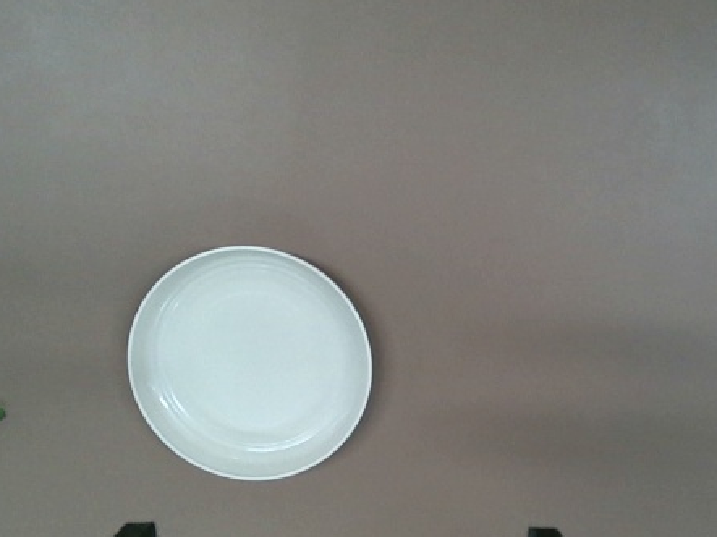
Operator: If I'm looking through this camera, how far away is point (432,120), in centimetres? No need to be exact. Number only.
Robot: 50
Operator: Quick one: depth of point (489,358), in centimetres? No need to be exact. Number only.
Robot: 52
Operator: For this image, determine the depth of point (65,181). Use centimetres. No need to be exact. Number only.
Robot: 52
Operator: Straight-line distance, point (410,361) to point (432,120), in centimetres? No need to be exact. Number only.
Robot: 20
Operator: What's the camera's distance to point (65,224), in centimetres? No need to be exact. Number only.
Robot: 53
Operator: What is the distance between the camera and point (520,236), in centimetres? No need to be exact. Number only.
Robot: 51
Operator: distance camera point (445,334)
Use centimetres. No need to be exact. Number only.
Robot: 52
